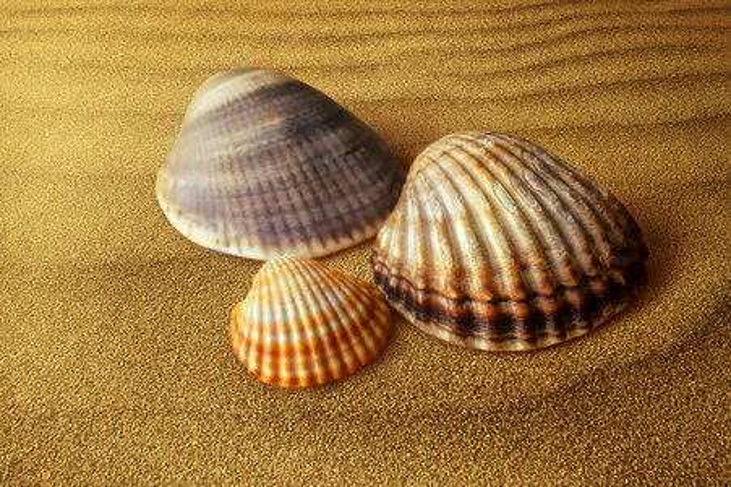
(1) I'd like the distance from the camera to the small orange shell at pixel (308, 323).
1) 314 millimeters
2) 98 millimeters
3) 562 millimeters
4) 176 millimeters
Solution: 4
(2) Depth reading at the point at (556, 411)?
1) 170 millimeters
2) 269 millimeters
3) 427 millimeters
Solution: 1
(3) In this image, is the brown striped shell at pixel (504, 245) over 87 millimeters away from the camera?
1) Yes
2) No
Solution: 1
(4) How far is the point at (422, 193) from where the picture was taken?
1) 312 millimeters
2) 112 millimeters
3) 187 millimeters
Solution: 3
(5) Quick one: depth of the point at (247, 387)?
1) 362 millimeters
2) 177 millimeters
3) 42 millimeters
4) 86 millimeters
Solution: 2
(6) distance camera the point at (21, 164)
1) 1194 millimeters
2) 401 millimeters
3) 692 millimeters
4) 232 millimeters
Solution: 4
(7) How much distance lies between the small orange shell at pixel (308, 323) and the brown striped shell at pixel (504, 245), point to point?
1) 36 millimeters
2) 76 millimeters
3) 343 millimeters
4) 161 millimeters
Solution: 1
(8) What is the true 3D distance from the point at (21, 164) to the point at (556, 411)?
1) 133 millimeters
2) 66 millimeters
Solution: 1
